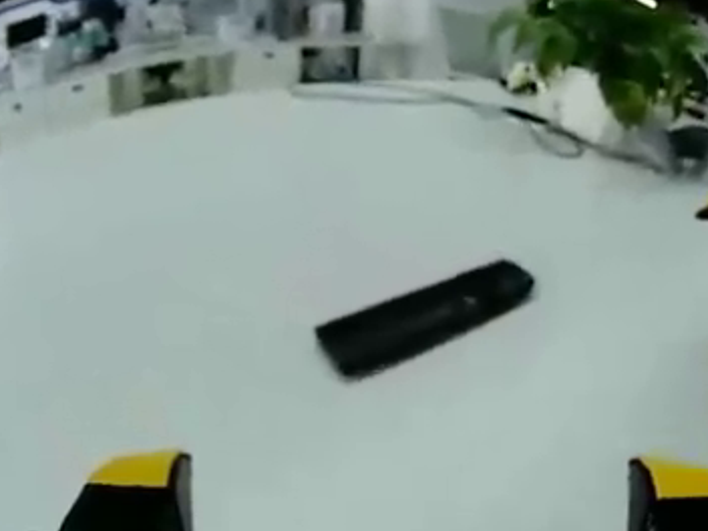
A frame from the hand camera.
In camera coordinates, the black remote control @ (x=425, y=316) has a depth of 251 mm.
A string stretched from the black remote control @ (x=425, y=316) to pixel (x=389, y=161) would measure 301 mm.
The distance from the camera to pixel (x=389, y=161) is 509 mm.
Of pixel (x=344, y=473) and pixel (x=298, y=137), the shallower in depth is pixel (x=344, y=473).
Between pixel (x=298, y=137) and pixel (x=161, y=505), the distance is 573 mm.
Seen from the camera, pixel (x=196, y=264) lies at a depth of 319 mm.
